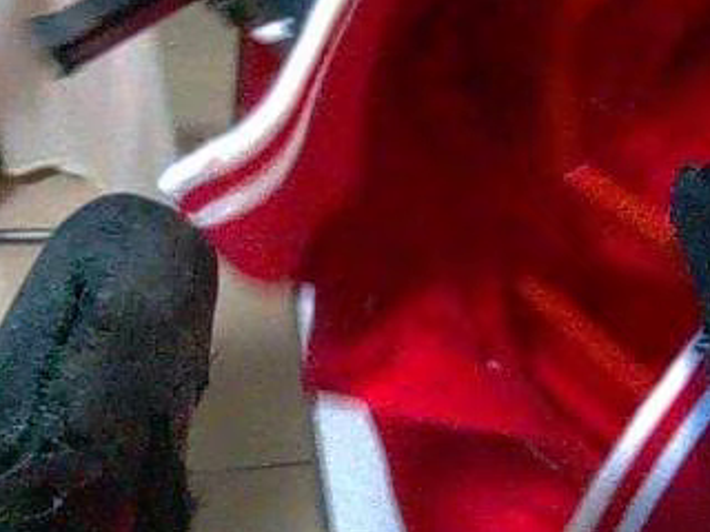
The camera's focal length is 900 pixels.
Can you see whether the spot at [320, 27] or the spot at [562, 96] is farther from the camera?
a) the spot at [562, 96] b) the spot at [320, 27]
a
Give me the depth of the spot at [640, 36].
a) 0.06 m b) 0.04 m c) 0.12 m d) 0.21 m
c
I'm trying to tell which is farther from the camera, the spot at [38, 420] or the spot at [511, 411].
a) the spot at [38, 420] b) the spot at [511, 411]
b
Given the spot at [218, 207] and the spot at [580, 275], return the one closer to the camera.
a) the spot at [580, 275] b) the spot at [218, 207]
b
How distant is the spot at [320, 27] from the spot at [580, 275]?
a) 0.06 m b) 0.04 m c) 0.01 m d) 0.02 m
a
how far is the spot at [38, 420] from the spot at [218, 207] in real life
a) 0.10 m b) 0.05 m
b
